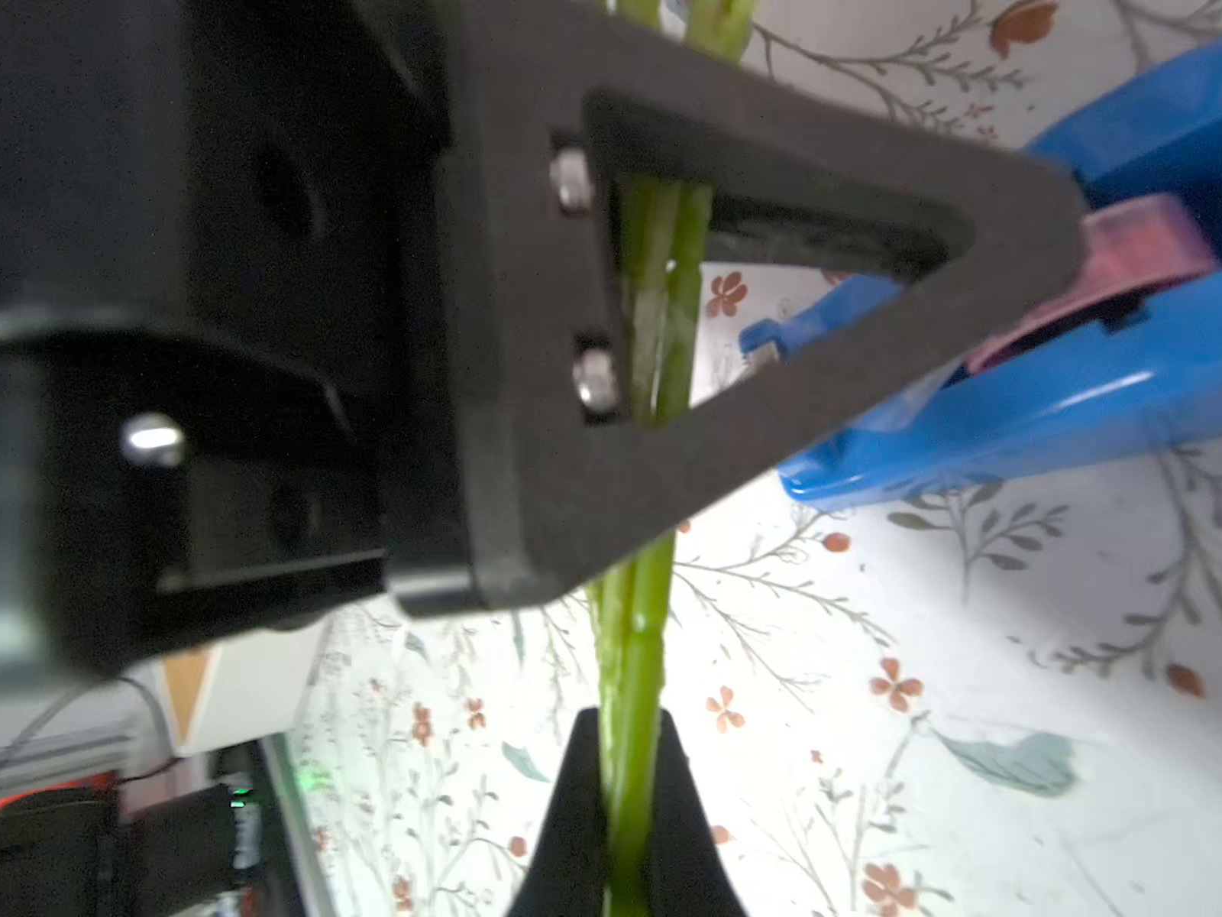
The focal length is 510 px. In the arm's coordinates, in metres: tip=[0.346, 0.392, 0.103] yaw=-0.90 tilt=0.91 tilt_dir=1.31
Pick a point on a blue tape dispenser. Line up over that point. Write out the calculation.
Blue tape dispenser: pixel (1207, 372)
Going straight down, the gripper lands at: (794, 675)
Gap right in the image ≈ 0.089 m
Gap up in the image ≈ 0.057 m
Image right, in the arm's axes = (cos(yaw), sin(yaw)) = (cos(-0.90), sin(-0.90)) = (0.622, -0.783)
Image up, in the arm's axes = (-sin(yaw), cos(yaw)) = (0.783, 0.622)
Move = gap right × image right + gap up × image up = 0.089 × (0.622, -0.783) + 0.057 × (0.783, 0.622) = (0.100, -0.034) m
New position = tip + move = (0.346, 0.392) + (0.100, -0.034) = (0.446, 0.358) m
Length of the move = √(0.100² + (-0.034)²) = 0.106 m
Already lined up (within 0.02 m)? 0.106 ≥ 0.02, so no
